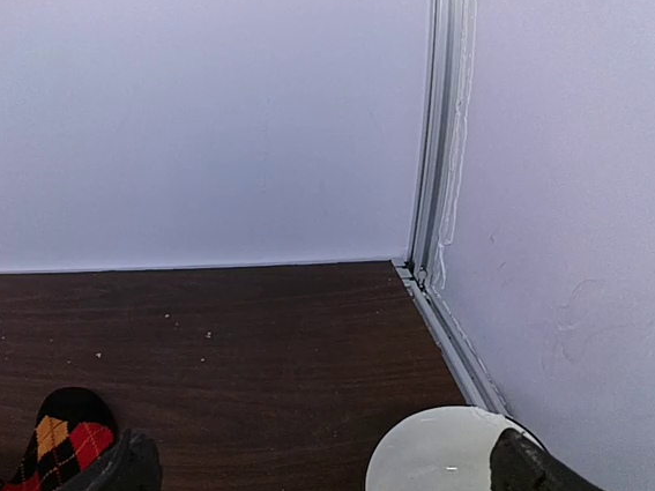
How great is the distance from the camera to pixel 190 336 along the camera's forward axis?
0.361m

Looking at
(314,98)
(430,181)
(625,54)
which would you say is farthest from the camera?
(430,181)

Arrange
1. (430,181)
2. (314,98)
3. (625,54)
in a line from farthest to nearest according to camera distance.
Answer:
1. (430,181)
2. (314,98)
3. (625,54)

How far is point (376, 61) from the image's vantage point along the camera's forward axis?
1.357 ft

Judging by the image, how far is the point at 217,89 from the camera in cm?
40.4

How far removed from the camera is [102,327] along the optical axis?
0.358 meters

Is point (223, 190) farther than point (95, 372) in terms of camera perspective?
Yes

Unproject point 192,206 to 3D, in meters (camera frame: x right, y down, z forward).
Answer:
(-0.164, -0.048, 0.458)

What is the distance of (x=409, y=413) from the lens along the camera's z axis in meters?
0.290

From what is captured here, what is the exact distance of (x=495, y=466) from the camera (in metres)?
0.090

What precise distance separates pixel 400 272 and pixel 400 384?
20.4 centimetres

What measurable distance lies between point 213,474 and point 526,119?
14.85 inches

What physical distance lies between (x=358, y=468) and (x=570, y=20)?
36.9cm

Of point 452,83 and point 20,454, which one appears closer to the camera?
point 20,454

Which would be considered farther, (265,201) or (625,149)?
(265,201)

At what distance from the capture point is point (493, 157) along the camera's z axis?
14.21 inches

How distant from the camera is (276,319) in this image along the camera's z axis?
0.396m

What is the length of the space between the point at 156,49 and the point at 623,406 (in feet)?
1.762

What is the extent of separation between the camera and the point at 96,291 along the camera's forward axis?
0.415 m

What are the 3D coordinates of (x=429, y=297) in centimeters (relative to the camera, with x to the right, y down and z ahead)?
(12.7, 6.5, 47.7)

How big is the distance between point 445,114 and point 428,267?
0.626 feet

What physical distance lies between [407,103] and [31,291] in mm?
526

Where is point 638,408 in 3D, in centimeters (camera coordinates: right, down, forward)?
(20.0, 10.3, 18.1)
